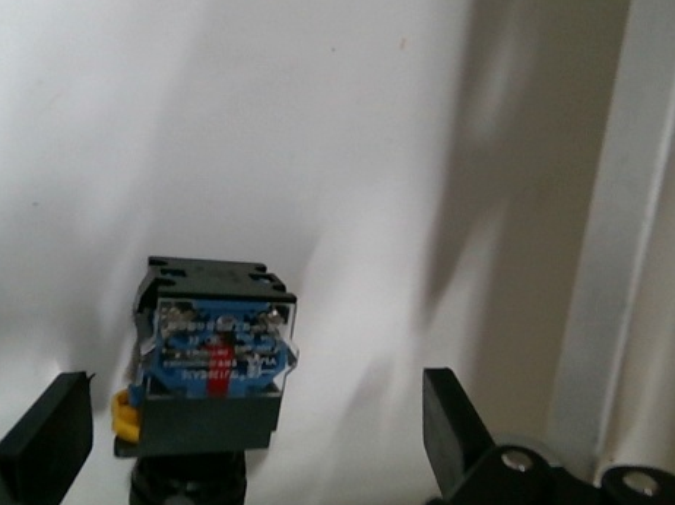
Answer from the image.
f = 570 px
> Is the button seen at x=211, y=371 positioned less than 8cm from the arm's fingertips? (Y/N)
Y
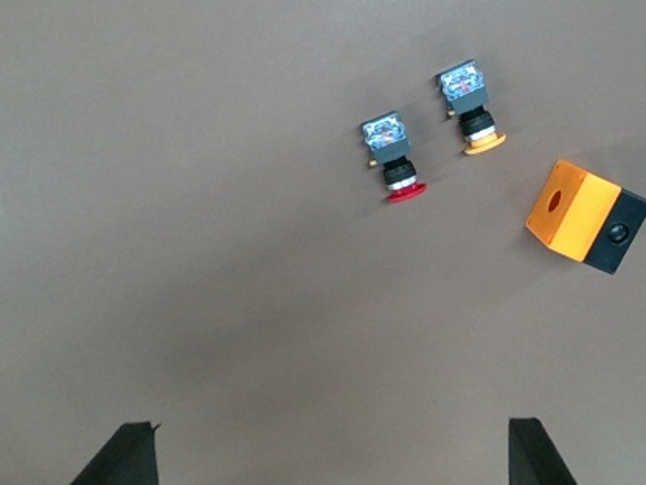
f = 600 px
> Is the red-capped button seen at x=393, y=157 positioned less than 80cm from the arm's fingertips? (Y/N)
Y
